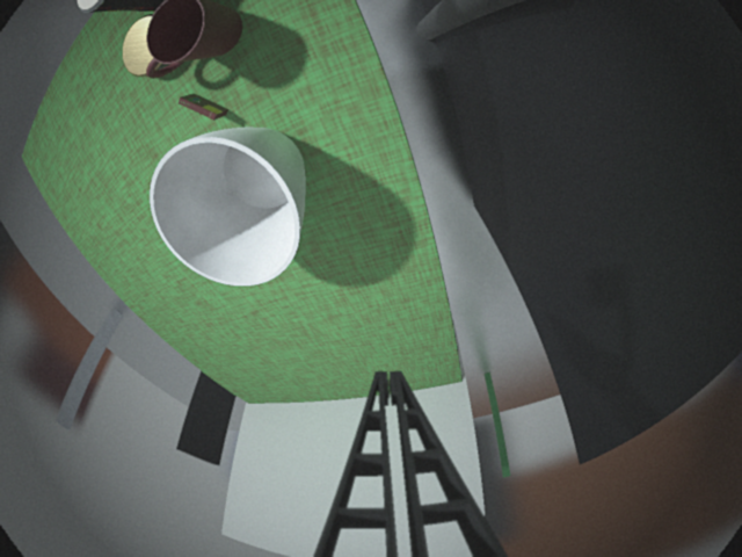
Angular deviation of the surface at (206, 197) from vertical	12°
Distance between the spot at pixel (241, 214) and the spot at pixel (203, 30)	24.3cm
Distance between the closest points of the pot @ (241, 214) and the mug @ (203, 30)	8.3cm
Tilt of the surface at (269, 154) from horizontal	85°
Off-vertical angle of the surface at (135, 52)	90°
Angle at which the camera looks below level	47°
